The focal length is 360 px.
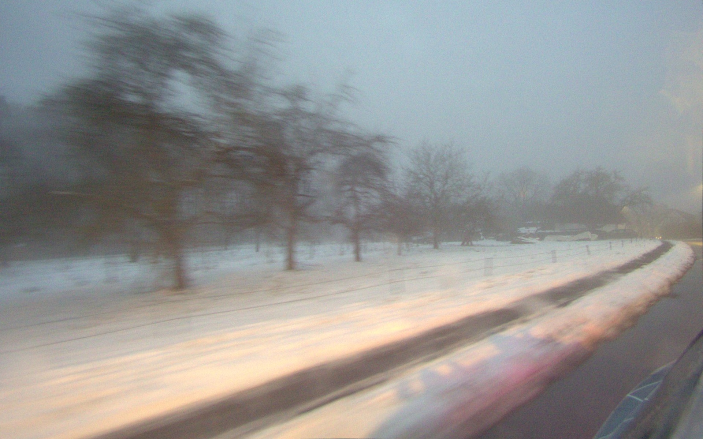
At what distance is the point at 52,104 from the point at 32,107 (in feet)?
3.10

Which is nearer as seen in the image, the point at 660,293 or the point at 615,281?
the point at 660,293

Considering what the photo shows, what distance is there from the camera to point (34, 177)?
926cm

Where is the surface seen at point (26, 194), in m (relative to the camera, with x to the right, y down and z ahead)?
(-7.52, -0.48, 8.54)

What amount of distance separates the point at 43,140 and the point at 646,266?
56.5 ft

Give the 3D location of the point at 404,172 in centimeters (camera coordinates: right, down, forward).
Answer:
(462, -327, 2895)

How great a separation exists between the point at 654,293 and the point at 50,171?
14.0 m

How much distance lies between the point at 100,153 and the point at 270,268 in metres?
7.60

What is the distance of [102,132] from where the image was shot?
1015cm

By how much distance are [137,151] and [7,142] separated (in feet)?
11.8

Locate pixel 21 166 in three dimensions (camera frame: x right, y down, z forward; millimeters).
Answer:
(-8259, -1196, 9240)

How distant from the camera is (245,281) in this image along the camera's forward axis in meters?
11.7

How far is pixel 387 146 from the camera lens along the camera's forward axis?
15.6 m

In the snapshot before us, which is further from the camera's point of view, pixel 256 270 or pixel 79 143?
pixel 256 270

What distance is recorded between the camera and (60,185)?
1048cm

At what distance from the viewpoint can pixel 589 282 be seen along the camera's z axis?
7.87 meters

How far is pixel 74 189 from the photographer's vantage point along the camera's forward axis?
32.6 ft

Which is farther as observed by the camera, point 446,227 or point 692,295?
point 446,227

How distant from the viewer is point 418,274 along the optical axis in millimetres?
10381

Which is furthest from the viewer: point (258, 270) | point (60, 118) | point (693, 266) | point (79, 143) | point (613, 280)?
point (258, 270)

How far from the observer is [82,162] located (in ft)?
32.7

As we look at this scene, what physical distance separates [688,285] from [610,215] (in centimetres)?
5181

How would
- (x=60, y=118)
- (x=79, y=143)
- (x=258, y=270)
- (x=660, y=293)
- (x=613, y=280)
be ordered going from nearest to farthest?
(x=660, y=293) < (x=60, y=118) < (x=613, y=280) < (x=79, y=143) < (x=258, y=270)
